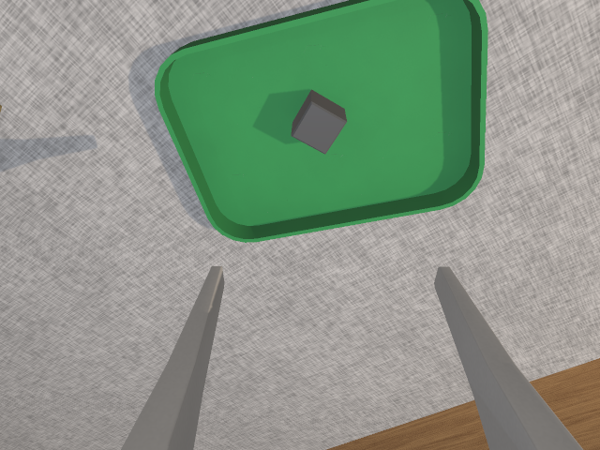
distance the tray @ (360, 67) and the point at (306, 309)
(A) 36.0 cm
(B) 21.5 cm
(C) 60.2 cm
B
the depth at the block @ (319, 122)?
(A) 23.4 cm
(B) 13.0 cm
A
The tray @ (360, 67) vs the point at (306, 309), which is nearer the lens?
(A) the tray @ (360, 67)
(B) the point at (306, 309)
A
Is the point at (104, 331) less than 70 cm away from where the picture was taken?
(A) Yes
(B) No
A
How far from the camera would you say the point at (416, 205) is?
(A) 28.1 cm
(B) 55.1 cm
A
